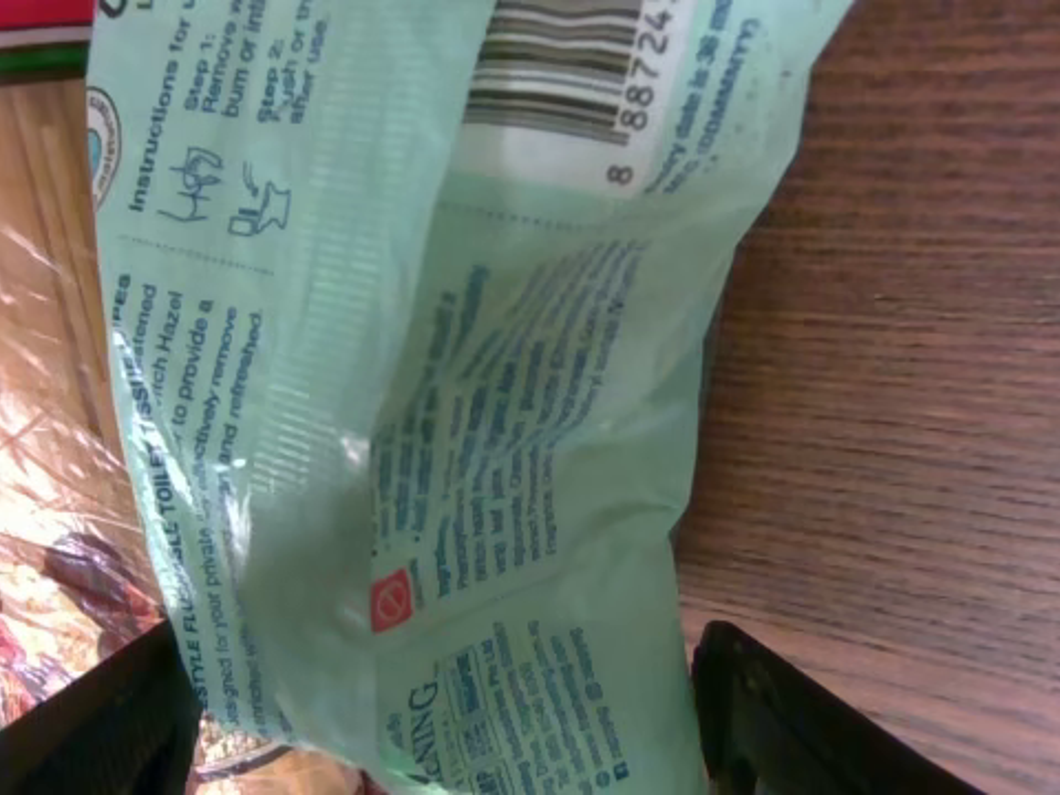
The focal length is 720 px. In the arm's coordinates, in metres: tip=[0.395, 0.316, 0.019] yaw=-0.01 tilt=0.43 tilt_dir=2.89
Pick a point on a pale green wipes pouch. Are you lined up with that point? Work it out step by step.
Pale green wipes pouch: at (451, 442)
Going straight down, the gripper lands at: (442, 657)
Error right in the picture ≈ 0.006 m
Error up in the picture ≈ 0.036 m
Picture right, in the arm's axes = (cos(yaw), sin(yaw)) = (cos(-0.01), sin(-0.01)) = (1.000, -0.010)
Picture up, in the arm's axes = (-sin(yaw), cos(yaw)) = (0.010, 1.000)
Move = error right × picture right + error up × picture up = 0.006 × (1.000, -0.010) + 0.036 × (0.010, 1.000) = (0.006, 0.036) m
Goal = tip + move = (0.395, 0.316) + (0.006, 0.036) = (0.401, 0.352) m
Distance to move = √(0.006² + 0.036²) = 0.036 m
Lined up (within 0.02 m)? 0.036 ≥ 0.02, so no
